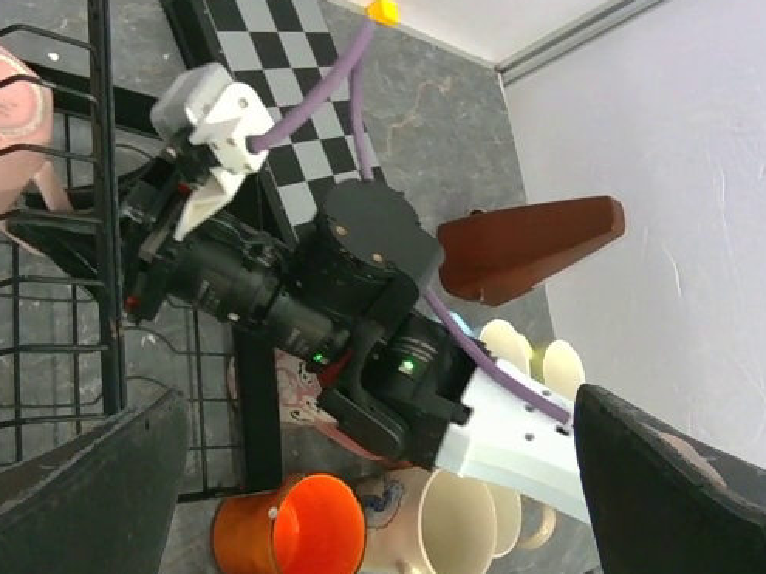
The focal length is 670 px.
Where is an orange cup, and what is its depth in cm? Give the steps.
Pixel: (291, 529)
Edge pixels: (217, 514), (365, 548)
Apparent size = sqrt((365 - 217)^2 + (548 - 514)^2) = 152 px
Actual size ≈ 11.3 cm
Depth = focal length * actual size / apparent size = 670 * 11.3 / 152 = 49.8 cm
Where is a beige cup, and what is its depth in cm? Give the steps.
Pixel: (410, 556)
Edge pixels: (367, 543), (493, 558)
Apparent size = sqrt((493 - 367)^2 + (558 - 543)^2) = 127 px
Actual size ≈ 9.9 cm
Depth = focal length * actual size / apparent size = 670 * 9.9 / 127 = 52.2 cm
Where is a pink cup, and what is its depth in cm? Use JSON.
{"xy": [5, 119], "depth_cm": 33.5}
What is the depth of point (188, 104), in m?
0.295
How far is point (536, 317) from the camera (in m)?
0.911
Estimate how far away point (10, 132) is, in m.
0.335
